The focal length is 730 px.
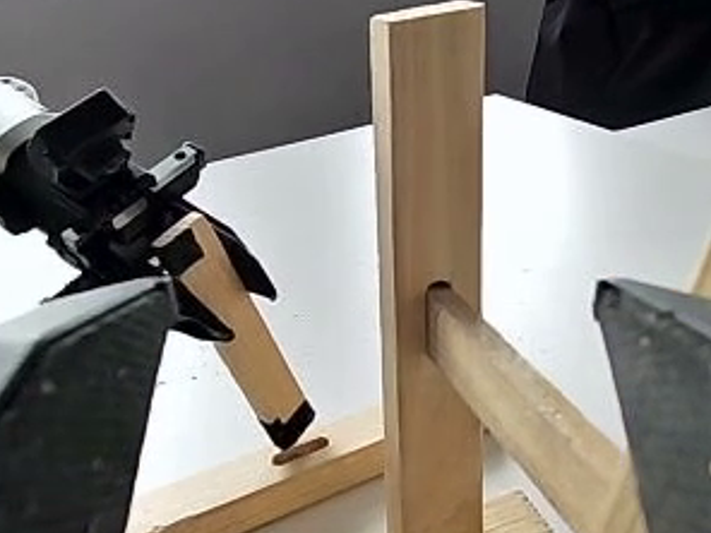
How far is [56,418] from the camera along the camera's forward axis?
0.078 meters

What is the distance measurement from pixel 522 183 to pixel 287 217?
228mm

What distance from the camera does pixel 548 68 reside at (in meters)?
1.159

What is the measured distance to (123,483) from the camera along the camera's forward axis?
9.1 centimetres

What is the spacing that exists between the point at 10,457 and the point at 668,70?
3.520 feet

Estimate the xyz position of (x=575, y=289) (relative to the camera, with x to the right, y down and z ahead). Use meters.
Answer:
(0.156, 0.016, 0.508)

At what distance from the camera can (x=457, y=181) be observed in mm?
259

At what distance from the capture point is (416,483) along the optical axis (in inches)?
10.94

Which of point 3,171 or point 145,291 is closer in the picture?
point 145,291

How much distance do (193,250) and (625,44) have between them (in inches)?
36.24

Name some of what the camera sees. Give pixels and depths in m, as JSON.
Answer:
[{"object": "loose crossbar", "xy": [258, 356], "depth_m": 0.337}]

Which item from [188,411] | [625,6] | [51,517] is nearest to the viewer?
[51,517]

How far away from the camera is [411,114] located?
0.247 meters

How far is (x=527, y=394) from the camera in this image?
211 mm

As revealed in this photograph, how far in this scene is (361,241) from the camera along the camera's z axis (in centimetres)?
63.4

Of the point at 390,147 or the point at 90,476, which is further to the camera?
the point at 390,147

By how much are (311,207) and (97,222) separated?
1.321 ft

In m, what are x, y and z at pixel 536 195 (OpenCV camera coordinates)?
(0.168, -0.066, 0.662)
